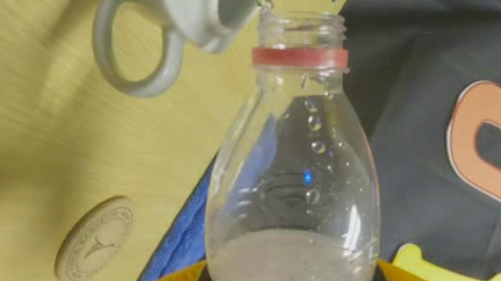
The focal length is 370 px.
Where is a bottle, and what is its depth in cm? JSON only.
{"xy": [291, 194], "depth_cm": 9.8}
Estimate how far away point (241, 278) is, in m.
0.099
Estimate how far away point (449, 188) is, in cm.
64.6
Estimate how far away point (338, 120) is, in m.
0.106
